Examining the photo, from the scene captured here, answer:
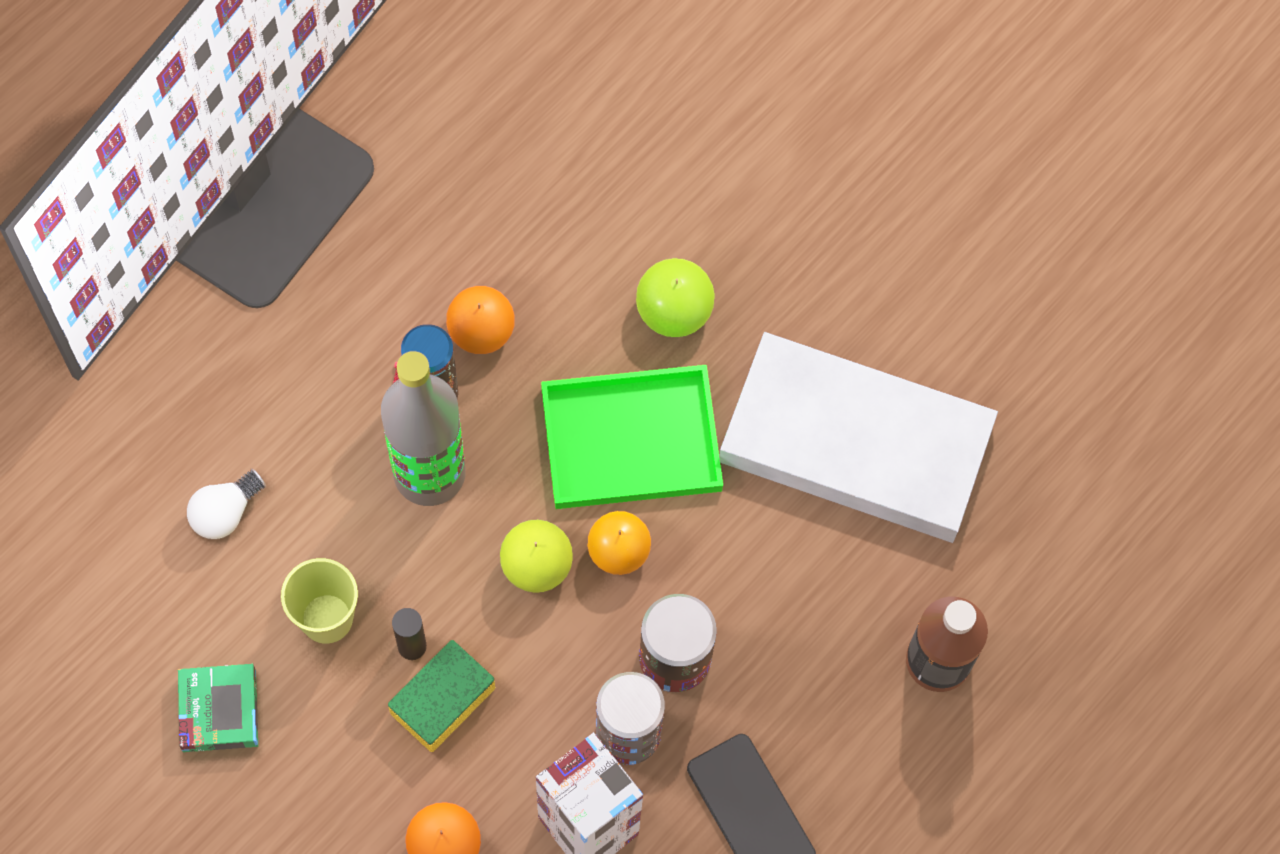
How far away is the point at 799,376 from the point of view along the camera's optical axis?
108.97 inches

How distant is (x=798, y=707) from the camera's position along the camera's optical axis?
2685 millimetres

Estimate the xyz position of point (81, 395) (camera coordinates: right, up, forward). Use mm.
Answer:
(-589, 33, 2784)

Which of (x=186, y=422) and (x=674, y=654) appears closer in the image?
(x=674, y=654)

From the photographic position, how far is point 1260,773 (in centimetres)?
267.2

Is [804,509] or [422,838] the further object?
[804,509]

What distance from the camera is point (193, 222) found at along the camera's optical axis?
8.930 feet

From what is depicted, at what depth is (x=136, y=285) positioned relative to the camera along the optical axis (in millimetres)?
2682

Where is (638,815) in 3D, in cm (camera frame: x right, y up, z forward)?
(-0.1, -37.3, 253.7)

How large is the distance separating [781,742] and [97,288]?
0.820 meters

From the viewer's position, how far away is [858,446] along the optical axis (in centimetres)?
274.2

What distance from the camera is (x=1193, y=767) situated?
8.770 feet

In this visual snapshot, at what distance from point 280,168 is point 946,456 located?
2.577 ft

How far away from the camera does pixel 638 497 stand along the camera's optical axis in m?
2.748

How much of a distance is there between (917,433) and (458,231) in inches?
21.42

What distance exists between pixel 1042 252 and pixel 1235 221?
217 millimetres

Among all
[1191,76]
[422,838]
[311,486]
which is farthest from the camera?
[1191,76]
